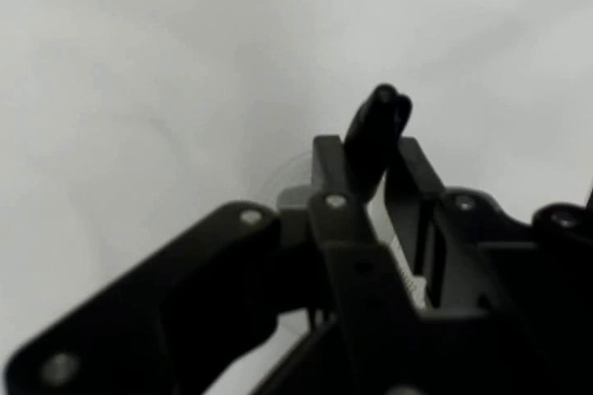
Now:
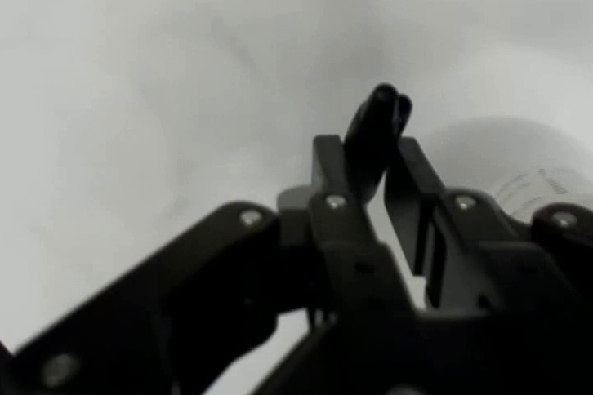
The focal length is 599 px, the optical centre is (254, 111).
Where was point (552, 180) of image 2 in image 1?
hidden
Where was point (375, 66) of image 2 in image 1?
[236, 33]
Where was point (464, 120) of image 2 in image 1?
[300, 104]
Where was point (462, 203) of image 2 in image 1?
on the gripper
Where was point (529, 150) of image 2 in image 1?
hidden
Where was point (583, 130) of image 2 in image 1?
hidden
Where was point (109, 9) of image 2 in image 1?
out of view
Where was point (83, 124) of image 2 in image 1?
out of view
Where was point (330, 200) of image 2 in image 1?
on the gripper
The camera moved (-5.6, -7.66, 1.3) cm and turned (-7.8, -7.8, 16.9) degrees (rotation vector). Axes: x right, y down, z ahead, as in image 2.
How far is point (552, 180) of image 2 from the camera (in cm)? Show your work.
In image 1: hidden, so can't triangulate
Depth ~ 31.6 cm
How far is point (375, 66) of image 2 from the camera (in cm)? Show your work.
In image 1: (236, 33)
Lens distortion: small
Corrected for the turn = (236, 33) rotated by (7.8, 7.8, -16.9) degrees = (282, -54)
Parallax in y = -54 - 66 = -120 px
Pixels from centre = -54 - 111 = -165 px
Depth = (focal length * move down - pixels from centre * move ahead) / parallax = (599 * (-7.66) - (-165) * 1.3) / (-120) = (-4588.34 - (-214.5)) / (-120) = -4373.84 / (-120) = 36.4 cm
